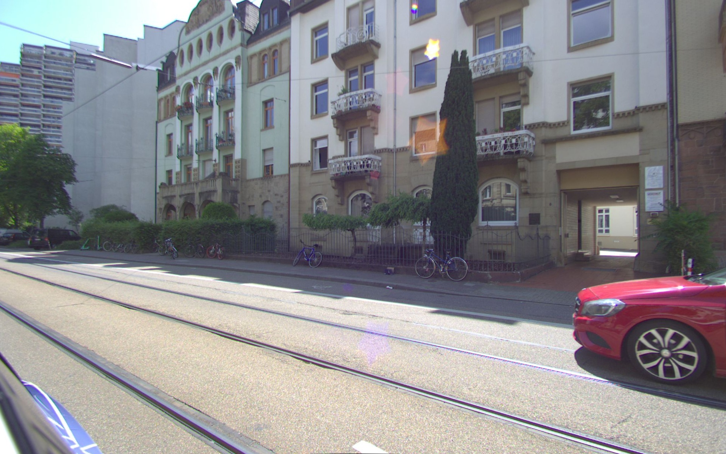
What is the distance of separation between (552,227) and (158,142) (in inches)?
1435

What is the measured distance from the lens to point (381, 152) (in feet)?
66.7

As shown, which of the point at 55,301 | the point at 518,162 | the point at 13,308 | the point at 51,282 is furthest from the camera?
the point at 518,162

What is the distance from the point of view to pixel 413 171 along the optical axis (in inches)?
774

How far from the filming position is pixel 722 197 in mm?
12386

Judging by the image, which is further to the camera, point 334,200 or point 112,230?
point 112,230

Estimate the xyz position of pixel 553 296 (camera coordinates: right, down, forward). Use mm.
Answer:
(4766, 1661, 9157)

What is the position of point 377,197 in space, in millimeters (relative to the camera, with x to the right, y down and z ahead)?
(1069, -1492, 20420)

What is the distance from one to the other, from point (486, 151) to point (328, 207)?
10.2m

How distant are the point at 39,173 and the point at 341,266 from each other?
42483 millimetres

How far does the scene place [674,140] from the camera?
13.2 metres

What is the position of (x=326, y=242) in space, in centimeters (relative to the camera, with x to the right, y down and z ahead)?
(-191, 100, 2330)

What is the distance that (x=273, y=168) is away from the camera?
28877mm

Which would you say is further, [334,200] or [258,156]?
[258,156]

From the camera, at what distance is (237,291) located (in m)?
9.92

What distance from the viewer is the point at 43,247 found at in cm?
3418

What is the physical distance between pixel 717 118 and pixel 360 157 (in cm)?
1392

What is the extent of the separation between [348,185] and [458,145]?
406 inches

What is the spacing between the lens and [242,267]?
16.1m

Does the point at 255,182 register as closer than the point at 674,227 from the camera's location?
No

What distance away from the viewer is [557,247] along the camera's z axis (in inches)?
600

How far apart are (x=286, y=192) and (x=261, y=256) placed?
23.3ft

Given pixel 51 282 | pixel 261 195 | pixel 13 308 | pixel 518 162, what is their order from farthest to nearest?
pixel 261 195, pixel 518 162, pixel 51 282, pixel 13 308
